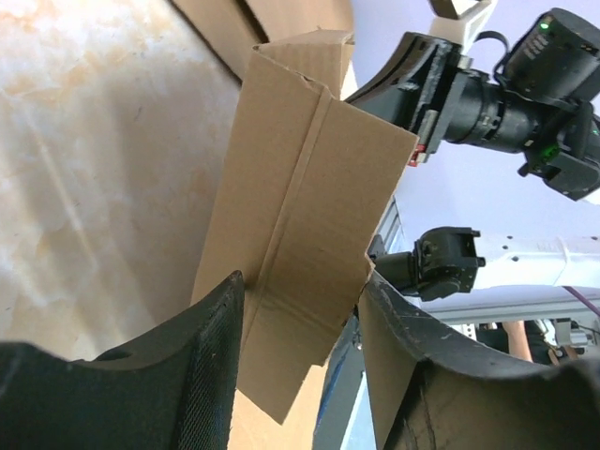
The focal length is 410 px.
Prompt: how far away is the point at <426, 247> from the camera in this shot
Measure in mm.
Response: Approx. 545 mm.

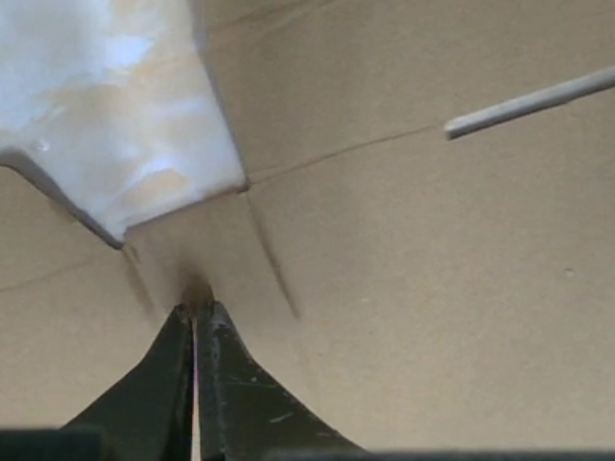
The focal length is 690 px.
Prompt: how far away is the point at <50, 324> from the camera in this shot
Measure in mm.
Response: Approx. 150 mm.

